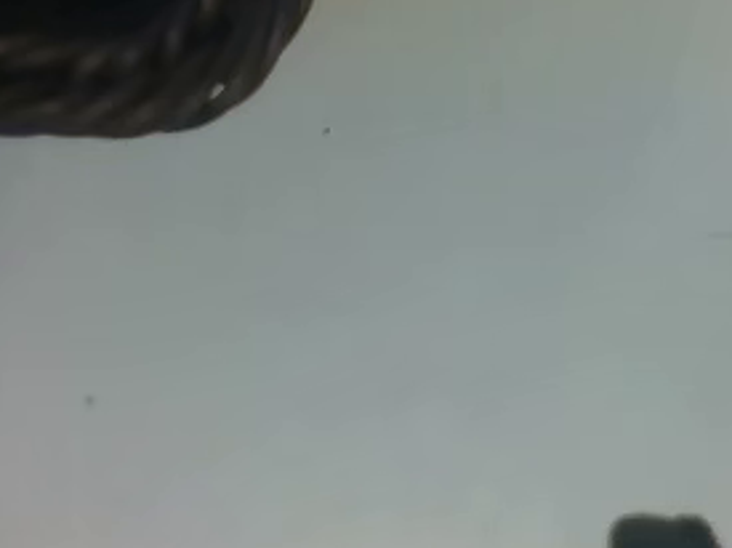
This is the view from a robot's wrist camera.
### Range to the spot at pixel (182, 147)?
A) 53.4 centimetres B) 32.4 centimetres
B

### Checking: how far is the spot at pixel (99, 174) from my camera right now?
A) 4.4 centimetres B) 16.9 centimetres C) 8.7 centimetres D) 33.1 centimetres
D

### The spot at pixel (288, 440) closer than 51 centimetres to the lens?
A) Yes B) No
A

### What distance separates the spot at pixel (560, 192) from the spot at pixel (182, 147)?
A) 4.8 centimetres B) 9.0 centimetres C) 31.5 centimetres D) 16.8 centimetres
B

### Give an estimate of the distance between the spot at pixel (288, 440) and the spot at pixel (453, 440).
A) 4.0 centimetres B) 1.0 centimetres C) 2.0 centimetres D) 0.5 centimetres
A

